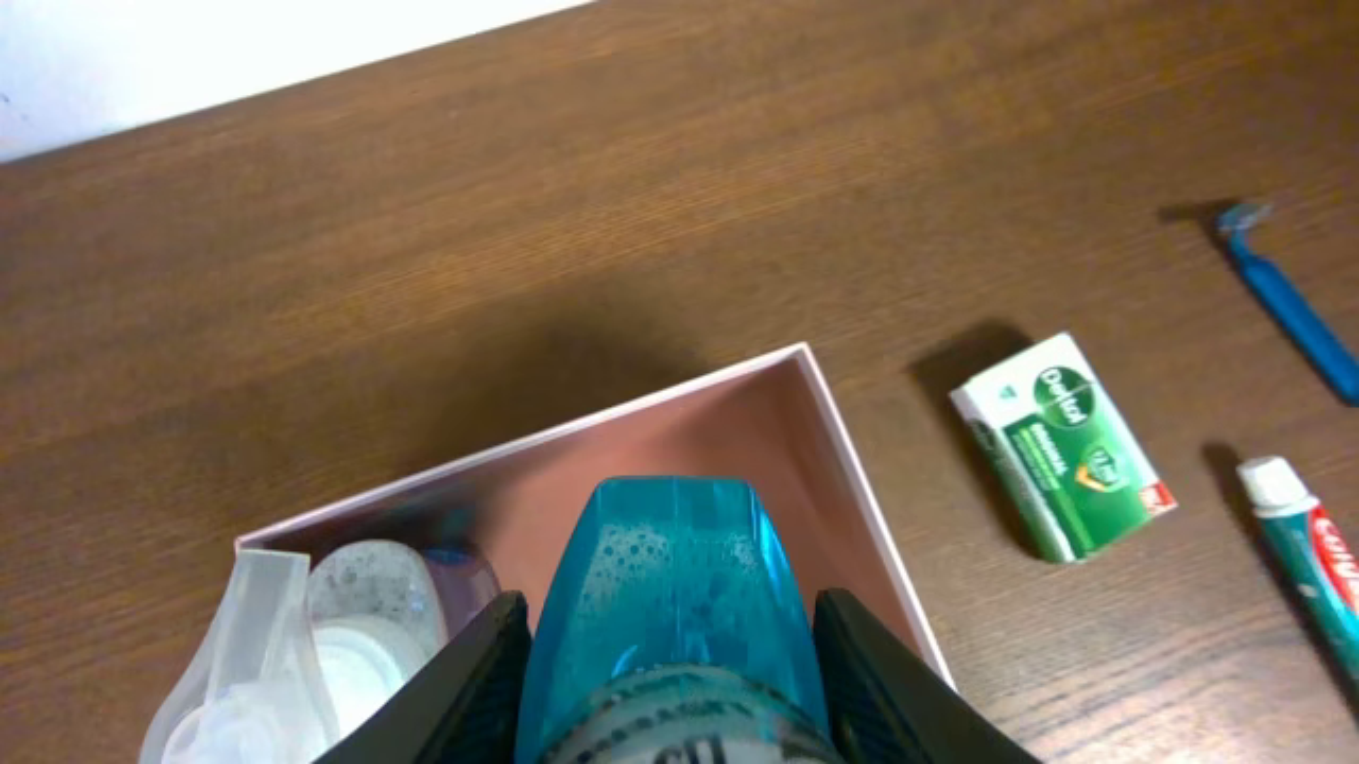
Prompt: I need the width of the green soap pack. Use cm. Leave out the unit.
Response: 5.8

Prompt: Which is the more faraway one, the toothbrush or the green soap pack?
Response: toothbrush

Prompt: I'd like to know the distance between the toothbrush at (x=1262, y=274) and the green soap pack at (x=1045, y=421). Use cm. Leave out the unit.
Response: 15.6

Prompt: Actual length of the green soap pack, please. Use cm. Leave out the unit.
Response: 8.6

